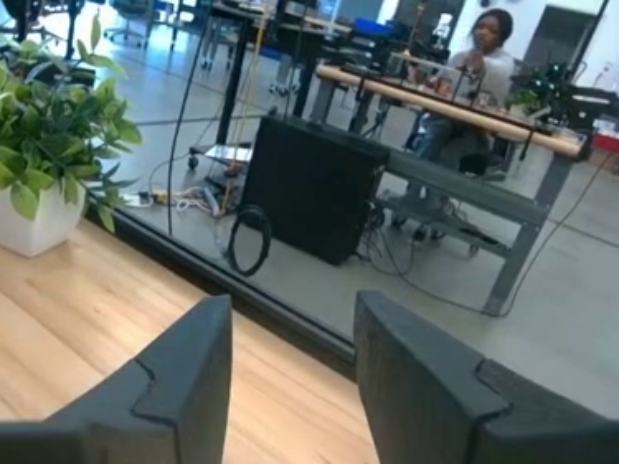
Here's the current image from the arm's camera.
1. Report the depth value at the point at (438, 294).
2.66 m
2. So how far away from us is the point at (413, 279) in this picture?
2.73 m
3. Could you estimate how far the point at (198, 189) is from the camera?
2.80 m
